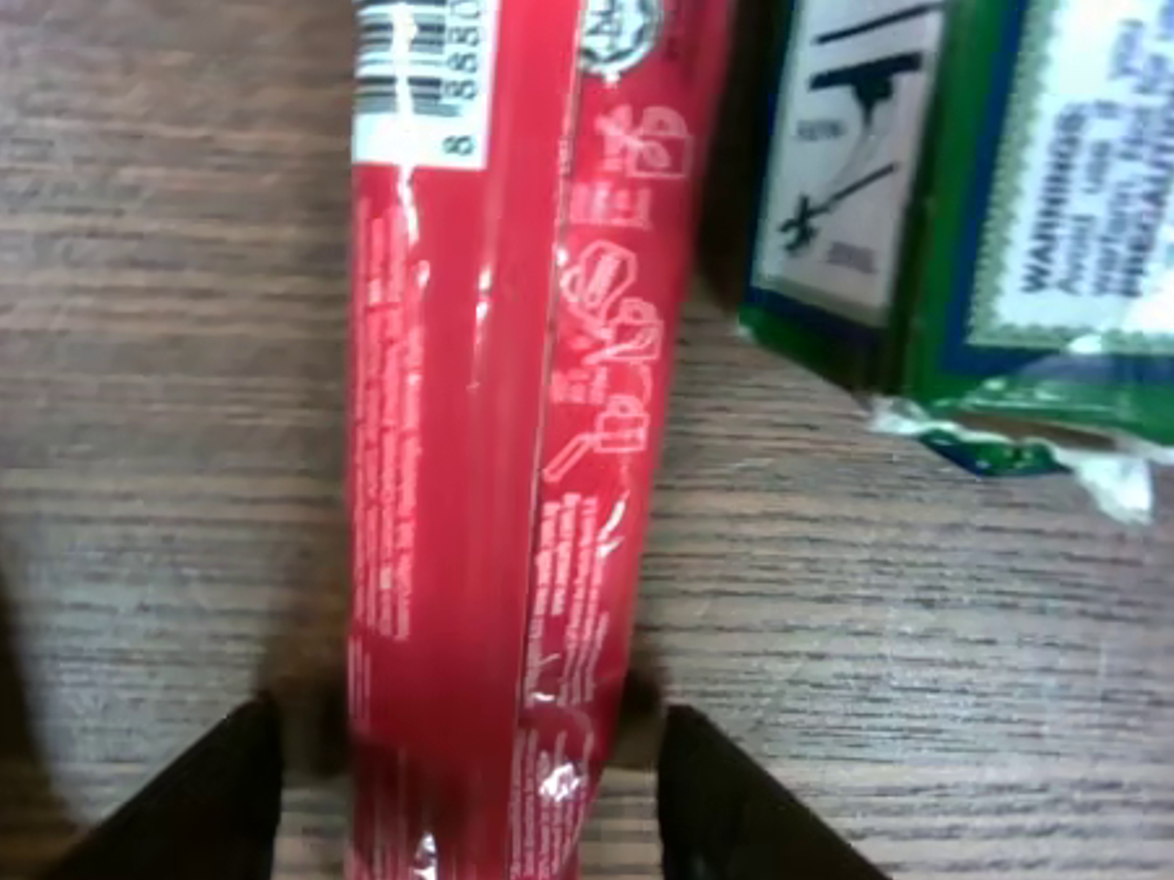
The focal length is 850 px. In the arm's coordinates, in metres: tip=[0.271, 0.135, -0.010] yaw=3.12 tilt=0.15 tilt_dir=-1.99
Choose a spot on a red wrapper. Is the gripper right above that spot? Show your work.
Red wrapper: at (537, 87)
Spot straight below the gripper: (466, 745)
Offset right in the picture ~ 0.005 m
Offset up in the picture ~ 0.067 m
Picture right, in the arm's axes = (cos(yaw), sin(yaw)) = (cos(3.12), sin(3.12)) = (-1.000, 0.022)
Picture up, in the arm's axes = (-sin(yaw), cos(yaw)) = (-0.022, -1.000)
Move = offset right * picture right + offset up * picture up = 0.005 * (-1.000, 0.022) + 0.067 * (-0.022, -1.000) = (-0.006, -0.067) m
Goal = tip + move = (0.271, 0.135) + (-0.006, -0.067) = (0.265, 0.068) m
Length of the move = sqrt((-0.006)**2 + (-0.067)**2) = 0.067 m
Lined up (within 0.02 m)? 0.067 >= 0.02, so no
